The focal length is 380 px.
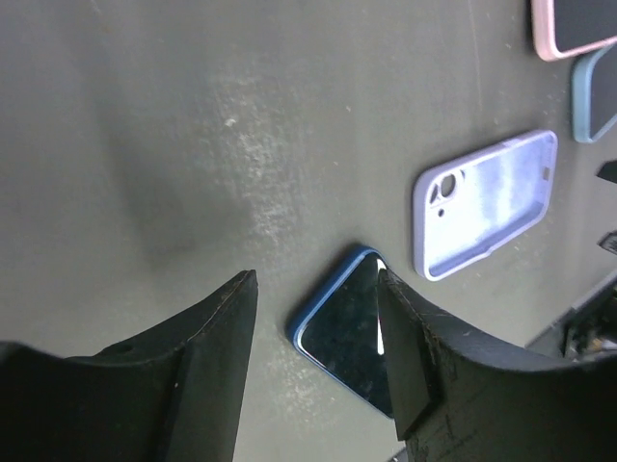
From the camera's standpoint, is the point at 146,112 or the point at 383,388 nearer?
the point at 146,112

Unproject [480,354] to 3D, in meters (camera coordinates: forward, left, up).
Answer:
(0.069, -0.031, -0.023)

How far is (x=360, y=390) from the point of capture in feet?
0.81

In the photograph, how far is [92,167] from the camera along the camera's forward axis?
0.442 ft

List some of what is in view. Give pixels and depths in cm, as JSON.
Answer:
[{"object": "phone", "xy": [346, 339], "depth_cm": 22.2}]

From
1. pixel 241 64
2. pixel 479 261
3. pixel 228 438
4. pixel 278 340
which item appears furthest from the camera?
pixel 479 261

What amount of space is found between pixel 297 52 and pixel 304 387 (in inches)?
7.25

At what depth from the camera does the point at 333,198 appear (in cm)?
19.9

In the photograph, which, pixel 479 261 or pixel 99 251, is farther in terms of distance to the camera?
pixel 479 261

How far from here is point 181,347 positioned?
7.4cm

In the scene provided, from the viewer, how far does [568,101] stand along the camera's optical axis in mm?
308

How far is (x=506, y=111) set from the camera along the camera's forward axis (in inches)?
10.42

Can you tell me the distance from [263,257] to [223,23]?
4.04 inches

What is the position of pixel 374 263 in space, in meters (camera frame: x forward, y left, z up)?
(0.214, -0.035, -0.018)

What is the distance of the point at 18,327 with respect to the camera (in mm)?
136

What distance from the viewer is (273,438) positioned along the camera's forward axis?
8.86 inches

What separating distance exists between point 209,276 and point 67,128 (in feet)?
0.26

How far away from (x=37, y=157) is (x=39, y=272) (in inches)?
1.63
